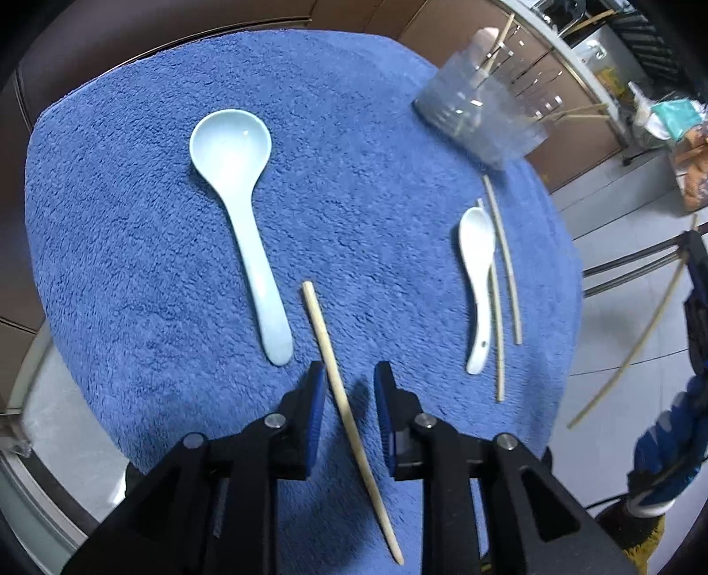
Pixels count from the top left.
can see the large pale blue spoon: Yes
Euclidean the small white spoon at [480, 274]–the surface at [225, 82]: 27.4 centimetres
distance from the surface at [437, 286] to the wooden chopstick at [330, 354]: 9.5 centimetres
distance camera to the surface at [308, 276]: 15.0 centimetres
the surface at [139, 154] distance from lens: 11.9 centimetres
